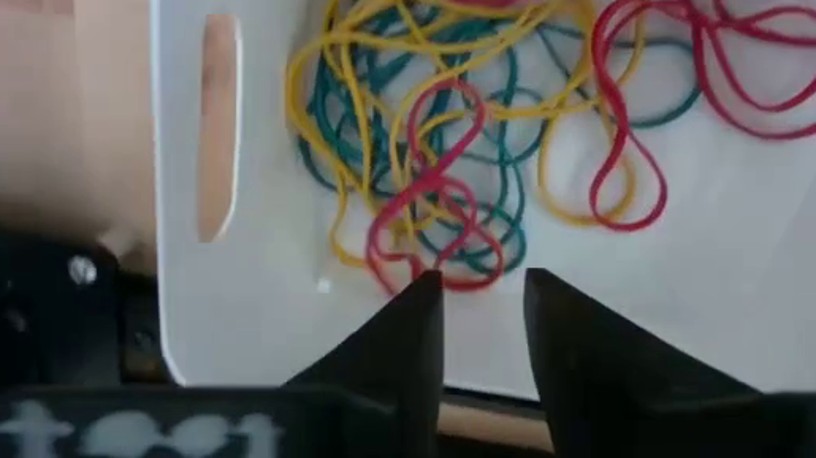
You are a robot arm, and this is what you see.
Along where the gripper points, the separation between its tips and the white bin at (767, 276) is 0.082 meters.
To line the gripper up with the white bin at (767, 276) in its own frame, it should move 0.117 meters right and 0.040 meters down.
